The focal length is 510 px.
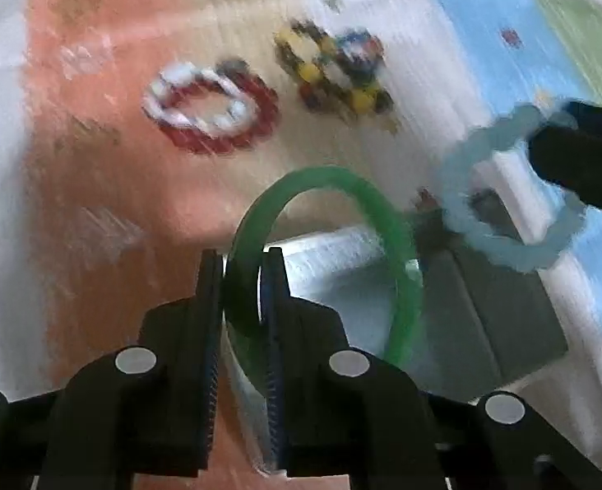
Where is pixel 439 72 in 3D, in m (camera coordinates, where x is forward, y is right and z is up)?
(0.339, 0.102, 0.119)

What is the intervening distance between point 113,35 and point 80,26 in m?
0.03

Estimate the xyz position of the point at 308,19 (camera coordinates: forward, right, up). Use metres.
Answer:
(0.342, 0.008, 0.162)

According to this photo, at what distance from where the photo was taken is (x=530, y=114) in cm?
14.3

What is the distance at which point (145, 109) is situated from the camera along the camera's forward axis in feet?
0.97

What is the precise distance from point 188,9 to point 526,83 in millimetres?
264

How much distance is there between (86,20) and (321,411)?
0.34 metres

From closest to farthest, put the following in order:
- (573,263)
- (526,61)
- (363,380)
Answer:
(363,380) < (573,263) < (526,61)

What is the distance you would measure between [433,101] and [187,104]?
0.545 feet

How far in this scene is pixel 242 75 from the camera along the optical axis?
31.8cm

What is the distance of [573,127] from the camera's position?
0.13m

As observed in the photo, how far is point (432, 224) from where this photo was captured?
24.5 cm

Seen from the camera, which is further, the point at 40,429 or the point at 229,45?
the point at 229,45

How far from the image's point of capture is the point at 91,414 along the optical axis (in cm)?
6.7

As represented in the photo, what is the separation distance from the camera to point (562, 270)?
0.29 meters

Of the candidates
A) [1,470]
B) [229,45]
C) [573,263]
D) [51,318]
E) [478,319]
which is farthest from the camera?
[229,45]

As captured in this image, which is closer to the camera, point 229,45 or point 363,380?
point 363,380

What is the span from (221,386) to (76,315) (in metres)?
0.08

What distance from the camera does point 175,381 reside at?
0.261 ft

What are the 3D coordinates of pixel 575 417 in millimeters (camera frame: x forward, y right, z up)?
(249, 157, -106)

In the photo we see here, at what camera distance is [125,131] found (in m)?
0.29

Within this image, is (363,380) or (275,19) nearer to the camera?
(363,380)

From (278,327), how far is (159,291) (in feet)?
0.57
